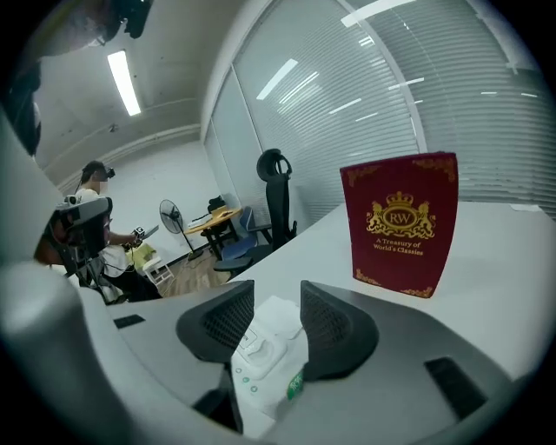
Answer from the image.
lens-to-point at (295,278) distance (meters): 0.31
line length the point at (382,264) to the point at (194,252) (meters): 3.59
distance camera to the point at (194,252) (meters): 2.87
the point at (179,129) vs the point at (165,236) farther: point at (165,236)
